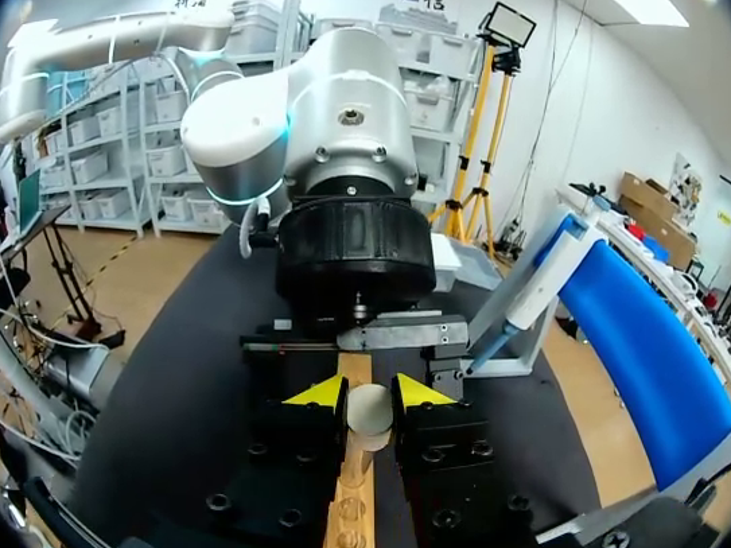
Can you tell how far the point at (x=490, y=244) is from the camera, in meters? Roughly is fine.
2.09 meters
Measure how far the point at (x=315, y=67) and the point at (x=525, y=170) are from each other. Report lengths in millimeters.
2549 millimeters
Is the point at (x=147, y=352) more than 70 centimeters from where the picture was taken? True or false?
false
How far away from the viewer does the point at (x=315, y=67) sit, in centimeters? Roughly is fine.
19 centimeters
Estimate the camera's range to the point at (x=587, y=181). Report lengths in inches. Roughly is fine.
83 inches
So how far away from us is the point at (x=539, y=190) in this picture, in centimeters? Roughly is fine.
224 centimeters
